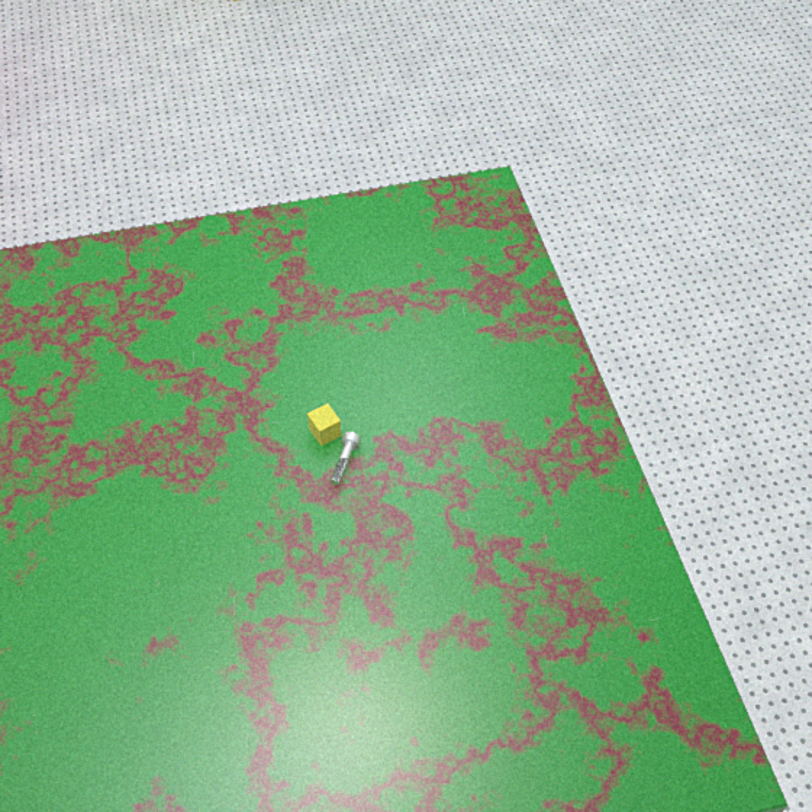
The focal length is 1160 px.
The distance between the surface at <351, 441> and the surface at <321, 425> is 3.6 cm.
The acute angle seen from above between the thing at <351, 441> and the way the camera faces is 17 deg.
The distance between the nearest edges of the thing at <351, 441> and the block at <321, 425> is 0.7 cm.
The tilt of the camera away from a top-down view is 37 deg.
